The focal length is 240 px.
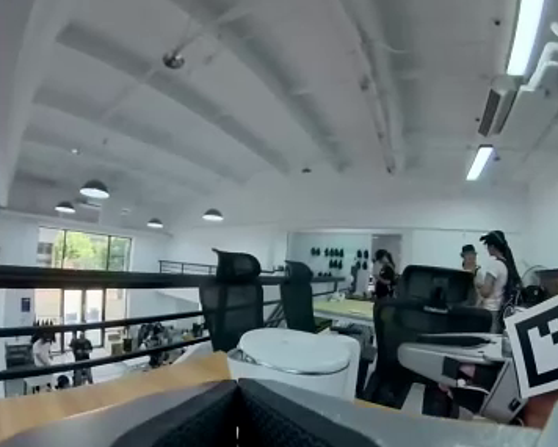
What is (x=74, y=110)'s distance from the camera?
302.1 cm

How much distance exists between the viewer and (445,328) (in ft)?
2.85

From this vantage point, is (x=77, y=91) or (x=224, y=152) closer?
(x=77, y=91)

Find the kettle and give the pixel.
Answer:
(287,358)

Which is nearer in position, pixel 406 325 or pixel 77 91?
pixel 406 325

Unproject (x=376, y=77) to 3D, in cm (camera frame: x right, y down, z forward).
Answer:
(124.6, -181.6, 273.6)

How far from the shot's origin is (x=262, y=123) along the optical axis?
4.40 m

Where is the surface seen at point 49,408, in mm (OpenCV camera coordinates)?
(-455, 367, 249)

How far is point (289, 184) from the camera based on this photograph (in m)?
6.28

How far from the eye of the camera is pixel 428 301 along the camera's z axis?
894 mm

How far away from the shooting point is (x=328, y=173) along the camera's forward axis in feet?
19.57

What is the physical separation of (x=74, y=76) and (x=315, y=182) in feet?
17.68

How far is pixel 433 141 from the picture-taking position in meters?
4.04

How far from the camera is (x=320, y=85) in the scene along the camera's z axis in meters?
3.28

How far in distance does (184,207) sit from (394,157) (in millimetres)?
5773

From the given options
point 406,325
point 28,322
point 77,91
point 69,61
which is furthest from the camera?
point 28,322

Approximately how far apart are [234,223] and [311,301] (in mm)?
5019

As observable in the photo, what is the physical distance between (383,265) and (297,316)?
260.0 centimetres
